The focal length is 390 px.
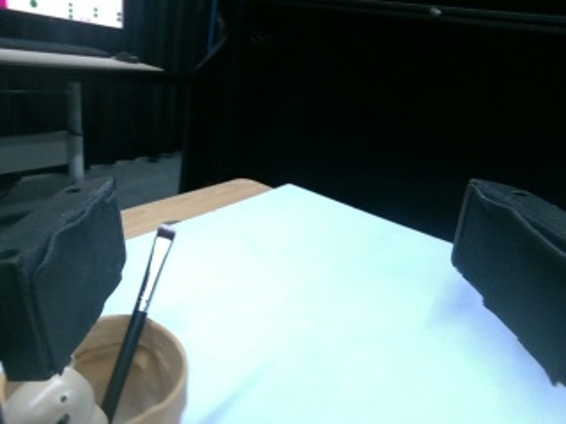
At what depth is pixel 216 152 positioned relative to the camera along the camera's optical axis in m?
1.438

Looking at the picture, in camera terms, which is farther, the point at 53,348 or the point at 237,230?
the point at 237,230

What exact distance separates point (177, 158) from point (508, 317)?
2.820 metres

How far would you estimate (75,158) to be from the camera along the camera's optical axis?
1.636 meters

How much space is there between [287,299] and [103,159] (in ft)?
7.398

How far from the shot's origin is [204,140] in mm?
1448

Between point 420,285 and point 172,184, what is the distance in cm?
204.1

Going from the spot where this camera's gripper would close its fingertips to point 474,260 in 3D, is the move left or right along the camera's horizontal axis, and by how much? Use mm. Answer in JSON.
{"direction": "right", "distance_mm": 42}

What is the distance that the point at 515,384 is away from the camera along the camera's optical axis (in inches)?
12.82

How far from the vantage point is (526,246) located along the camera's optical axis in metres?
0.080

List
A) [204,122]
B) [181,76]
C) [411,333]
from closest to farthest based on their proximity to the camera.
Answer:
[411,333] → [181,76] → [204,122]

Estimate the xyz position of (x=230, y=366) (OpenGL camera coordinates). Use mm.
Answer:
(-39, -114, -280)

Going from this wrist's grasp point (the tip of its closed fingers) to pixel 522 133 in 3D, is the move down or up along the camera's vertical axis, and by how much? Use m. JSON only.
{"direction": "up", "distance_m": 0.193}

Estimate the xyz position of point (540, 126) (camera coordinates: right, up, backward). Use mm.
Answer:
(610, 204, -941)

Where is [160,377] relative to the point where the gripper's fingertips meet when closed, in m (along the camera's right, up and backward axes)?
(-0.066, -0.082, -0.078)

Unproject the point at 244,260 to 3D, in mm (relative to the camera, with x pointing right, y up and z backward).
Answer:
(-43, -54, -423)

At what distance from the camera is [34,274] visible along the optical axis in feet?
0.208

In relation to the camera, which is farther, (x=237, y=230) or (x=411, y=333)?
(x=237, y=230)

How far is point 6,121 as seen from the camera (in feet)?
5.427

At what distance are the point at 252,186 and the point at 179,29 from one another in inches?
78.09

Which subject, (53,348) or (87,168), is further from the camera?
(87,168)

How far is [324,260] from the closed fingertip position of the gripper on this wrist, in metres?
0.355

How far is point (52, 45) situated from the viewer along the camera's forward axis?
1342 millimetres

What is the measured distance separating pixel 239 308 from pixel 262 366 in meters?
0.070

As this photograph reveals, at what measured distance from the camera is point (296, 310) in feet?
1.182

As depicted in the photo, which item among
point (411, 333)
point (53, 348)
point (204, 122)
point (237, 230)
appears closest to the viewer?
point (53, 348)

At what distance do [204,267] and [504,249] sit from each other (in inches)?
13.25
